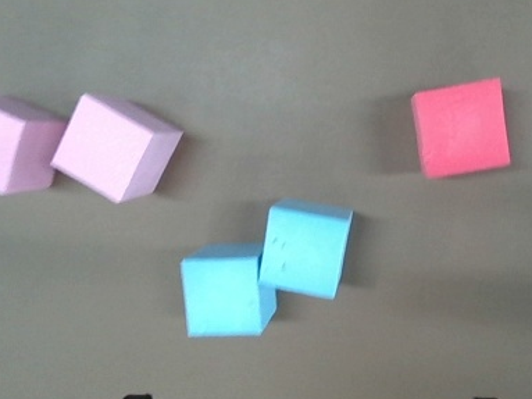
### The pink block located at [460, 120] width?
61 mm.

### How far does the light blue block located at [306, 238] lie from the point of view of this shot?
405 mm.

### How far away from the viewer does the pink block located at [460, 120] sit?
380 mm.

